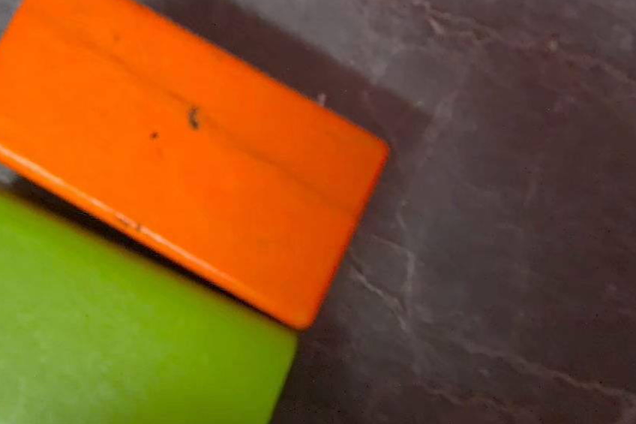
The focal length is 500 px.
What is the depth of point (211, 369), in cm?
7.3
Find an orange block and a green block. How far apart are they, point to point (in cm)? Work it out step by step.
Orange block: at (109, 103), depth ≈ 7.5 cm
Green block: at (13, 323), depth ≈ 7.2 cm
Difference in the image plane ≈ 3.2 cm
Depth difference = 7.5 − 7.2 = 0.3 cm
Distance = √(difference in the image plane² + depth difference²) = √(3.2² + 0.3²) = 3.2 cm
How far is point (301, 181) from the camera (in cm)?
7.6
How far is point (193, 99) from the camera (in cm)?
7.6
